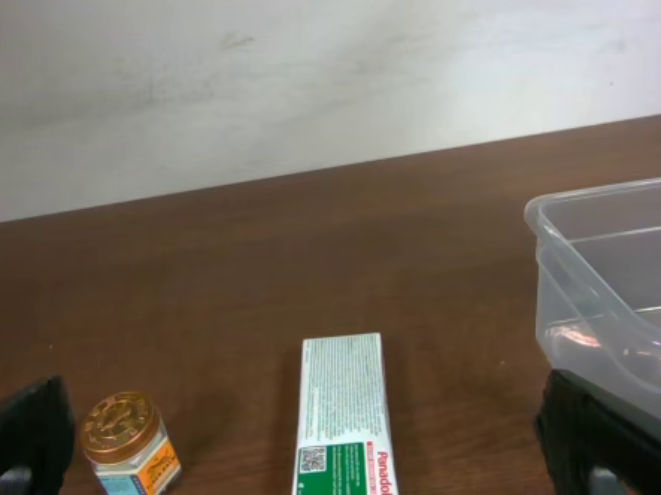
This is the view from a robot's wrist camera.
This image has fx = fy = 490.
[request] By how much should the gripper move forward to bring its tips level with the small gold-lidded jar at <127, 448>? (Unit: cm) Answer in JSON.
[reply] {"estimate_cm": 9.5}
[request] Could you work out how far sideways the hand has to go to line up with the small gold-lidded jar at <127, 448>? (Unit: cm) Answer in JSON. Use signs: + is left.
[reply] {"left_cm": 9.0}
